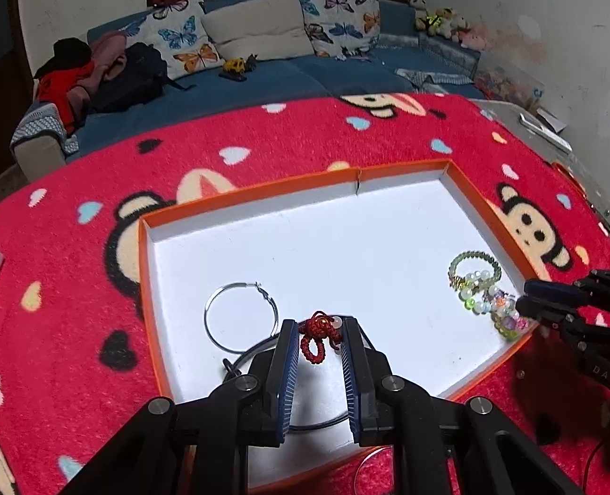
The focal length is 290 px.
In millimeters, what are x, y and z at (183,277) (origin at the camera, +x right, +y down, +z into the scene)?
(-88, 22, 197)

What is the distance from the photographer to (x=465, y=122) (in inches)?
15.48

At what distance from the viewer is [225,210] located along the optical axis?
0.218 meters

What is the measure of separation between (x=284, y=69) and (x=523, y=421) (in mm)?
1506

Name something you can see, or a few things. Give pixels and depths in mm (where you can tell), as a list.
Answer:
- white-floored orange cardboard tray (250, 199): 221 mm
- pale bead (337, 322)
- thin silver hoop earring (239, 317)

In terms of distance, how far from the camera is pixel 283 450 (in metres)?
0.141

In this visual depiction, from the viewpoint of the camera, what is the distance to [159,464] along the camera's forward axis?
44 millimetres

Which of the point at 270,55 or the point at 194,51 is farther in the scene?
the point at 270,55

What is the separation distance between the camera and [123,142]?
11.66 inches

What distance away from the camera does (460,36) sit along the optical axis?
1448mm

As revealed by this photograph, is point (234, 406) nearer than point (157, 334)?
Yes

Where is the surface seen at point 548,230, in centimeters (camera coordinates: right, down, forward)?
(30.5, -2.4, 27.0)

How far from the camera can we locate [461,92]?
4.248ft

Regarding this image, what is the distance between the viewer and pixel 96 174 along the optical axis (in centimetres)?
26.1

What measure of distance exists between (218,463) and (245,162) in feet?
0.889

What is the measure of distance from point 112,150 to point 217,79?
1.055 meters

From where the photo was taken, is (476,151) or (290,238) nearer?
(290,238)

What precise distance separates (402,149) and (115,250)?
31.9 centimetres
